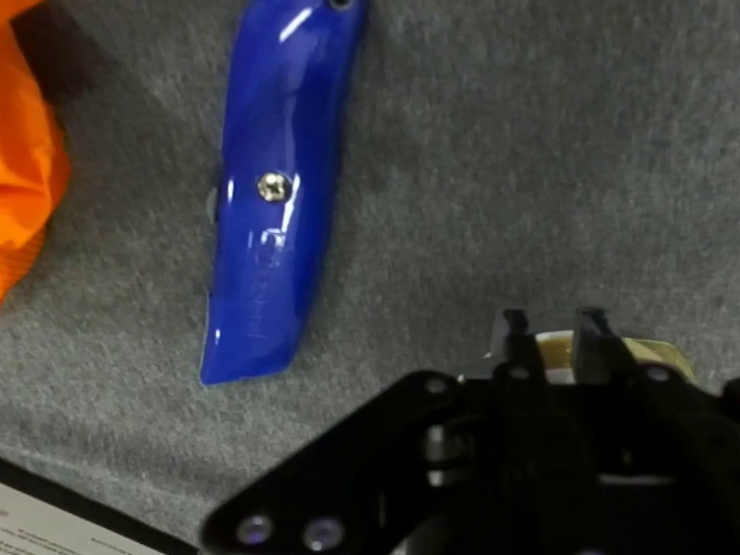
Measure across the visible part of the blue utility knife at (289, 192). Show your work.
Real span: about 3.1 cm
Edges: (222, 181), (332, 200)
Span in pixels = sqrt((332 - 222)^2 + (200 - 181)^2) = 112 px
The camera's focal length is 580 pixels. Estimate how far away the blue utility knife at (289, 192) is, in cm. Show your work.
Depth = focal length * real span / span in pixels = 580 * 3.1 / 112 = 16.1 cm
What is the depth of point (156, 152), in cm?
17.4
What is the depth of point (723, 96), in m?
0.171
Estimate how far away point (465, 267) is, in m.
0.199
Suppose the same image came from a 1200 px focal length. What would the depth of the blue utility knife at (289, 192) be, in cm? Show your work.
Depth = focal length * real span / span in pixels = 1200 * 3.1 / 112 = 33.2 cm
